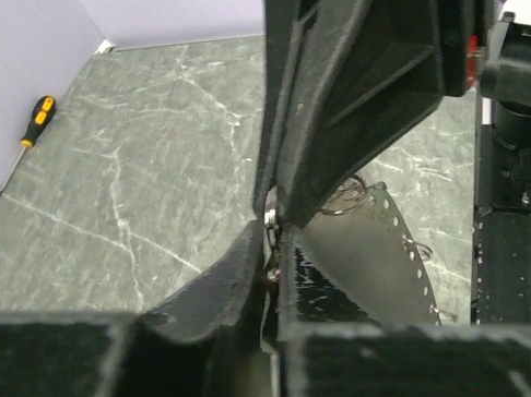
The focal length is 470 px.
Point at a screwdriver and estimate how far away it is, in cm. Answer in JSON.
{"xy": [43, 112], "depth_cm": 79.5}
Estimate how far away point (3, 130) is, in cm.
75.2
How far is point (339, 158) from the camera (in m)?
0.159
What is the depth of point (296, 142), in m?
0.144
